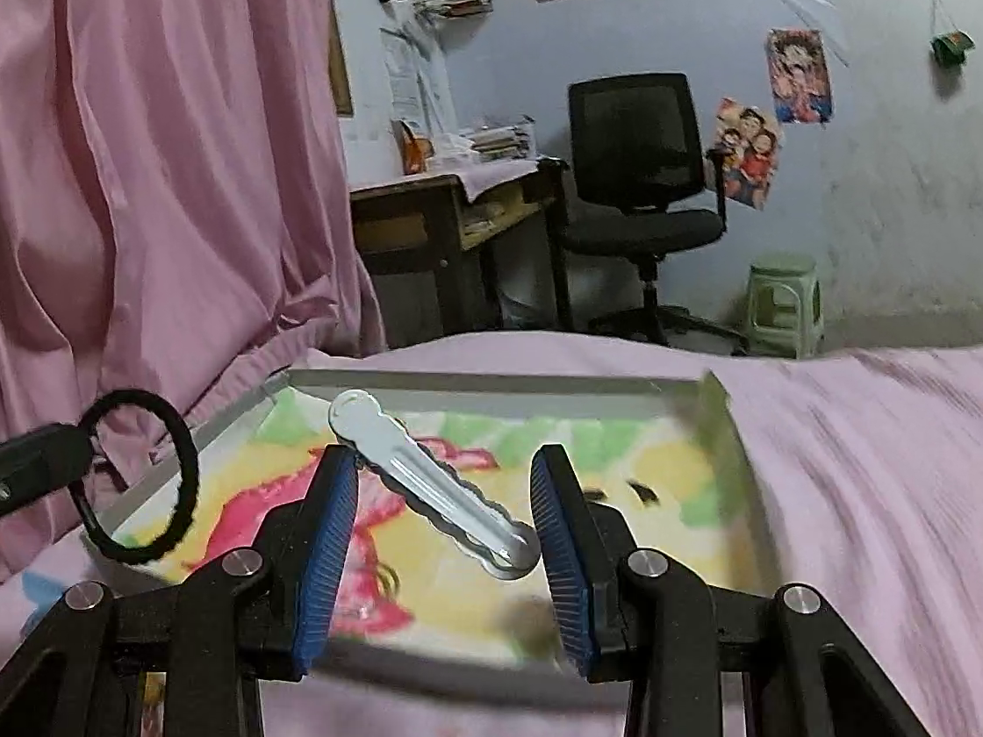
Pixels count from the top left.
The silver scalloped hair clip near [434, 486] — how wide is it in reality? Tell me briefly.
12 millimeters wide.
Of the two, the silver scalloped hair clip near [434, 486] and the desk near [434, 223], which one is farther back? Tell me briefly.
My answer is the desk.
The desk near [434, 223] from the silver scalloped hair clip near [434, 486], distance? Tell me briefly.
Around 948 millimeters, point to point.
